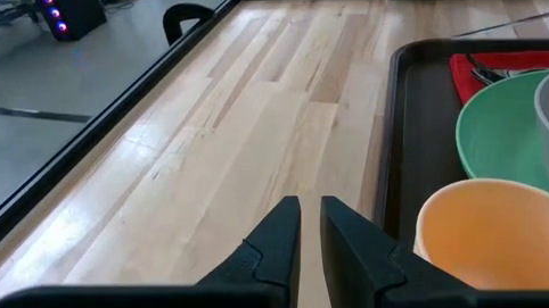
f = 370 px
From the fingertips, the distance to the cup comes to 169 millimeters.
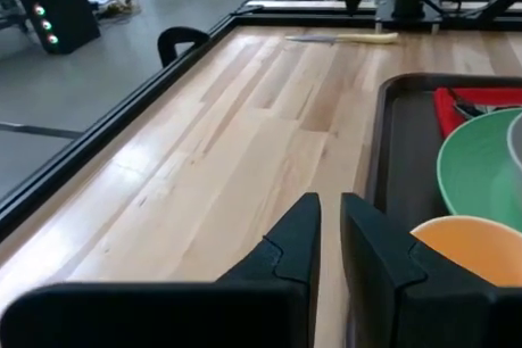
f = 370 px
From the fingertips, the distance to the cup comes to 157 millimeters.
